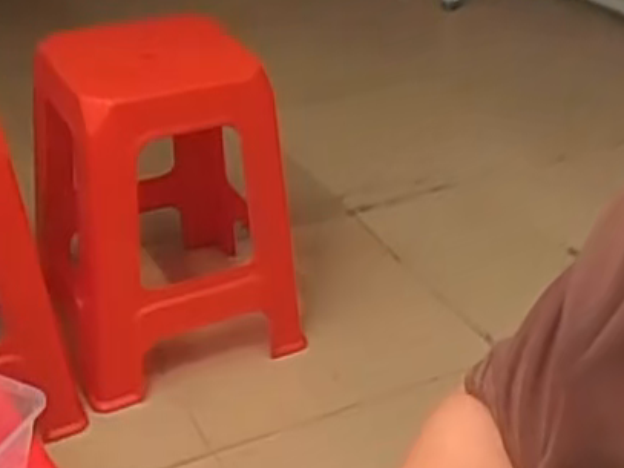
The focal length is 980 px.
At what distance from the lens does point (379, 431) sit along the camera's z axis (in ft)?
4.525

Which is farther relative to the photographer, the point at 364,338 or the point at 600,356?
the point at 364,338

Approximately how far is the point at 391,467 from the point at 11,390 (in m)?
0.767

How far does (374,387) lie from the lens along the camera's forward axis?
1440mm

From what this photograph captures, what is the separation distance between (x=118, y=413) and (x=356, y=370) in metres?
0.357

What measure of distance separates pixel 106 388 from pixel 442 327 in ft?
1.813

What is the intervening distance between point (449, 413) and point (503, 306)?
1.327m

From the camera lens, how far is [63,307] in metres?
1.416

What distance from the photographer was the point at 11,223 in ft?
4.108

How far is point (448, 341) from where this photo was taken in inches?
61.83

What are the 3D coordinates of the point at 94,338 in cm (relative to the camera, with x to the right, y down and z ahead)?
(-32.8, 15.7, 146.0)

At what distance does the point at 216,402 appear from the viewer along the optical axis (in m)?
1.387

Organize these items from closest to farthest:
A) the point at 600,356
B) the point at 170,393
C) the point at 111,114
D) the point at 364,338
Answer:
the point at 600,356
the point at 111,114
the point at 170,393
the point at 364,338

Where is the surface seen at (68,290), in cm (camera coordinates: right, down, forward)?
(-35.5, 8.3, 141.5)

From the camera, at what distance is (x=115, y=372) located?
1.493 m

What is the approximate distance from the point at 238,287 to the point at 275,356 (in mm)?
151

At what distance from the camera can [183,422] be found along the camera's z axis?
1345 millimetres

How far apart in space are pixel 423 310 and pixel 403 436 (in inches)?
12.54

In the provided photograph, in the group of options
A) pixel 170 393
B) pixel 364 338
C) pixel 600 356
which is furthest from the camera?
pixel 364 338

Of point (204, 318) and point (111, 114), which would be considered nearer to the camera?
point (111, 114)

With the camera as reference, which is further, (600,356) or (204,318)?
(204,318)

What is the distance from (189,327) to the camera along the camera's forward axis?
1.450 m

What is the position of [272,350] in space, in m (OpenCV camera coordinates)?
(-0.062, 0.180, 1.505)
